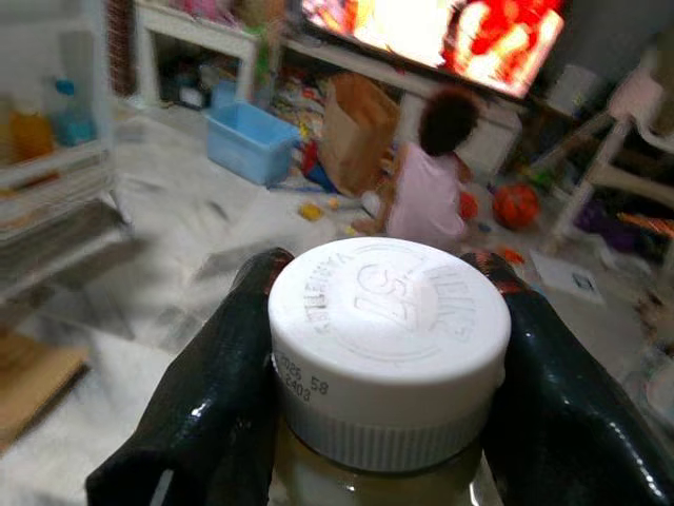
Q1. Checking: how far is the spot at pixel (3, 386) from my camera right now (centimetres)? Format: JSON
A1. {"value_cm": 80.7}

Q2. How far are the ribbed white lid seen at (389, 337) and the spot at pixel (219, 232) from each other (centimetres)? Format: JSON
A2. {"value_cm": 125.9}

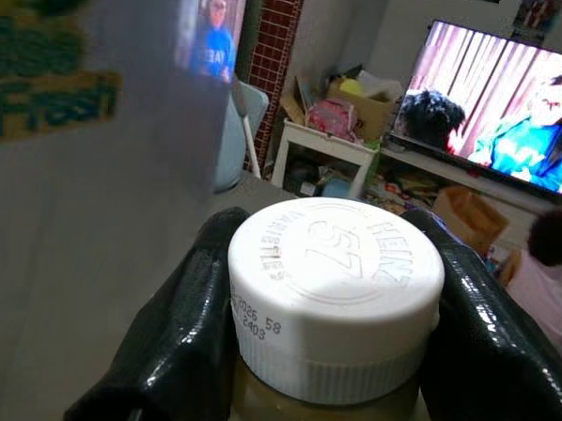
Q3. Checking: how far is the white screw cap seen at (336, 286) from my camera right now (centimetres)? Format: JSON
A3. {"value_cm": 5.8}

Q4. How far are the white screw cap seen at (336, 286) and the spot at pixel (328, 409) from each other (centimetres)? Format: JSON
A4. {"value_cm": 2.2}

